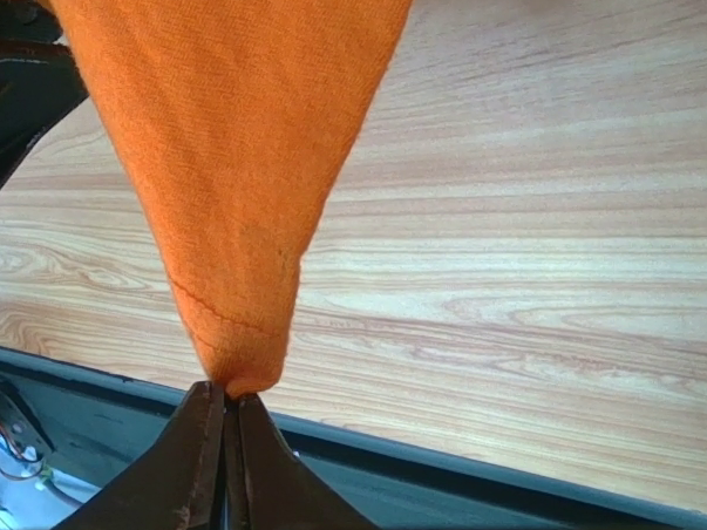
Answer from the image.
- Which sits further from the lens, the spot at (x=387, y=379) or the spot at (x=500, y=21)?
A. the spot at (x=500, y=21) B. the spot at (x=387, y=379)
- B.
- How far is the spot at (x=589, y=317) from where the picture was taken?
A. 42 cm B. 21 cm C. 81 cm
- B.
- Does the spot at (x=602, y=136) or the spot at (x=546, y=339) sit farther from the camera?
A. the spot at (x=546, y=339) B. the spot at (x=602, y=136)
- A.
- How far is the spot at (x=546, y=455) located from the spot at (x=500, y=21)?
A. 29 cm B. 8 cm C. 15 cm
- C.
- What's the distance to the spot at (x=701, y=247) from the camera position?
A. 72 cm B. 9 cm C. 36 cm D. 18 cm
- D.
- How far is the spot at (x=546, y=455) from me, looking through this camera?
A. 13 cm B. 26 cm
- B.
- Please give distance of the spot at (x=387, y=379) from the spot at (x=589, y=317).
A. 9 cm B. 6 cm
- A.
